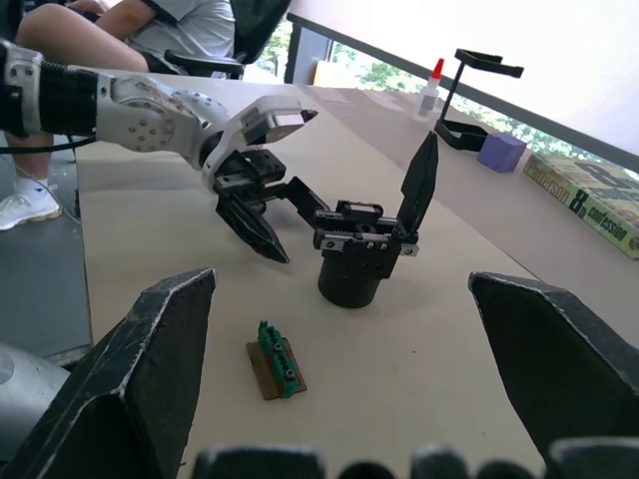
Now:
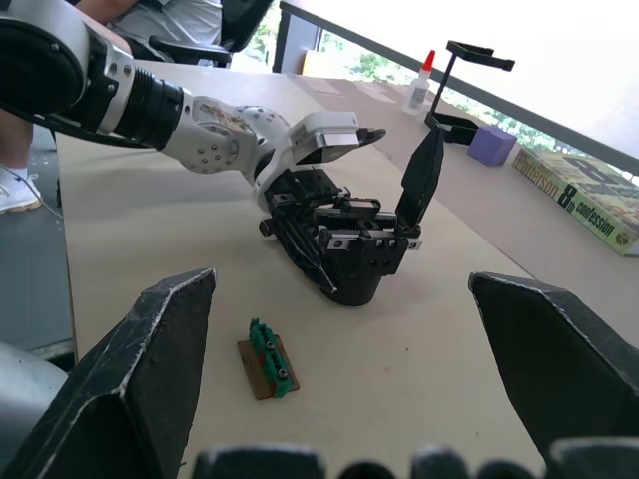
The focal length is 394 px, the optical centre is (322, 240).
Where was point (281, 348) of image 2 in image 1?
[288, 350]
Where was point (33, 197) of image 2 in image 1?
[53, 206]
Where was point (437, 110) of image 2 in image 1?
[447, 117]
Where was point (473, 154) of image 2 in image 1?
[483, 160]
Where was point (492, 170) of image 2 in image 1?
[503, 176]
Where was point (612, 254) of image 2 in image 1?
[625, 259]
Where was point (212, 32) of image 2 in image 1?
[225, 45]
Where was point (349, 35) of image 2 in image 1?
[358, 45]
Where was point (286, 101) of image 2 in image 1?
hidden
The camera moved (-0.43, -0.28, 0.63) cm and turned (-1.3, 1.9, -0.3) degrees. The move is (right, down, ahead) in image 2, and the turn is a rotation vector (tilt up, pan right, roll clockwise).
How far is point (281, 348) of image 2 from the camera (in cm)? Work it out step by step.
Match in image 1: (288, 350)
Lens distortion: small
Without the rotation = (288, 350) rotated by (1.3, -1.9, 0.3) degrees = (274, 341)
Disparity in x = 274 - 281 = -7 px, too small to triangulate
Depth ≈ 25.4 cm
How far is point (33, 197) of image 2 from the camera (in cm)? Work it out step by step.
Match in image 1: (53, 206)
Lens distortion: small
Without the rotation = (53, 206) rotated by (1.3, -1.9, 0.3) degrees = (33, 195)
Disparity in y = 195 - 197 = -2 px, too small to triangulate
Depth ≈ 134.8 cm
